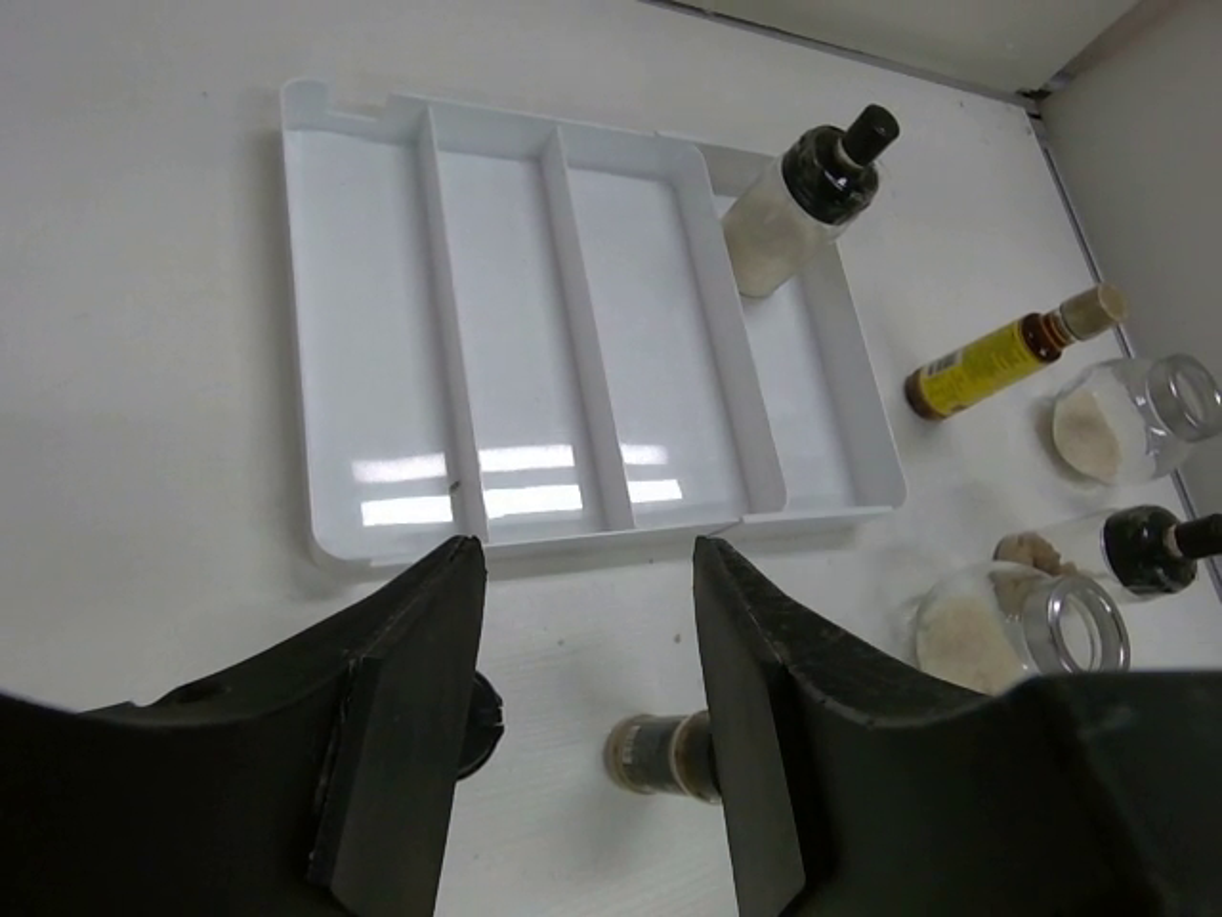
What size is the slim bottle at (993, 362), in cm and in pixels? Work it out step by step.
Real size: about 15.4 cm
Edges: (910, 404), (1123, 298)
Size in pixels = sqrt((1123 - 910)^2 + (404 - 298)^2) = 238 px
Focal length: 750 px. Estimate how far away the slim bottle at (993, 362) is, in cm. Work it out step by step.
Depth = focal length * real size / size in pixels = 750 * 15.4 / 238 = 48.5 cm
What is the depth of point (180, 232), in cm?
37.6
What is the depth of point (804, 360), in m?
0.535
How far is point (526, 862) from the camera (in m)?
0.354
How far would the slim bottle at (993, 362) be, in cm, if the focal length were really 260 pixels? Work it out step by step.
Depth = focal length * real size / size in pixels = 260 * 15.4 / 238 = 16.8 cm
